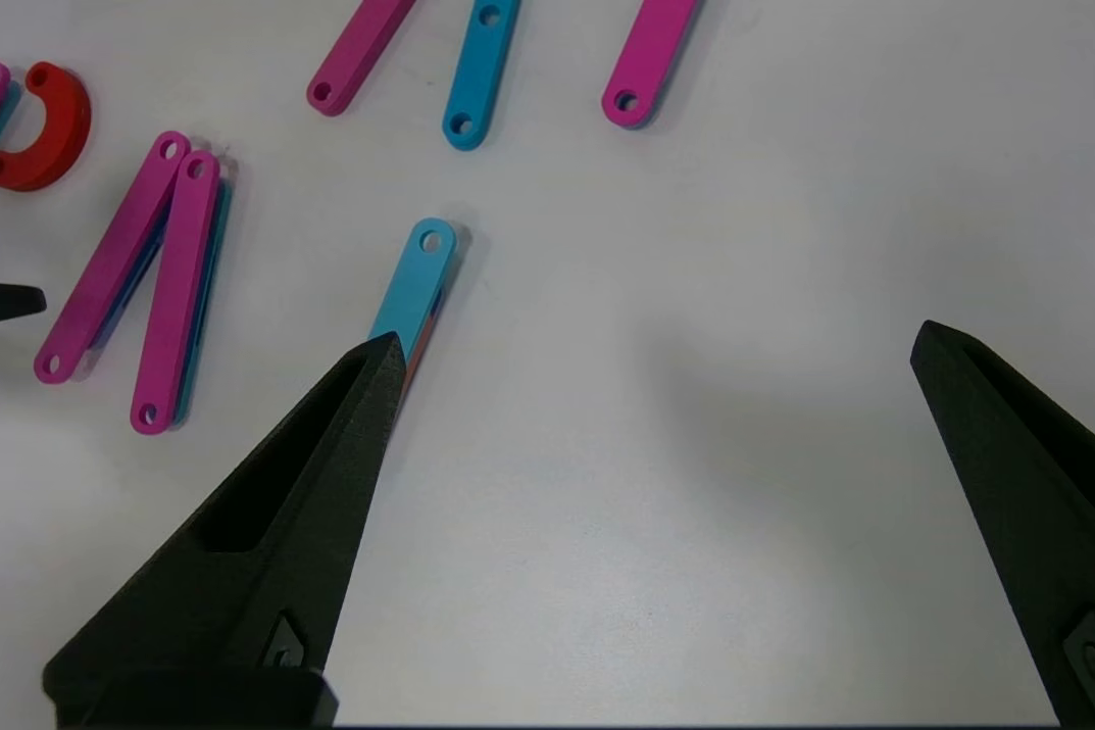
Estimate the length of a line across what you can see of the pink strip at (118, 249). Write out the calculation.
True span ≈ 12.8 cm
Endpoints: (46, 381), (182, 135)
Span in the image = √((182 − 46)² + (381 − 135)²) = 281 px
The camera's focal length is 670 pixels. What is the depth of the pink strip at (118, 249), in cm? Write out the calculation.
Depth = focal length × true span / span in the image = 670 × 12.8 / 281 = 30.5 cm
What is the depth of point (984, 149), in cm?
24.1
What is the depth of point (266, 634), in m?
0.072
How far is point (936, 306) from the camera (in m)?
0.236
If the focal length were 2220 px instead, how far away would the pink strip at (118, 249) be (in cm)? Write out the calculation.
Depth = focal length × true span / span in the image = 2220 × 12.8 / 281 = 101.1 cm
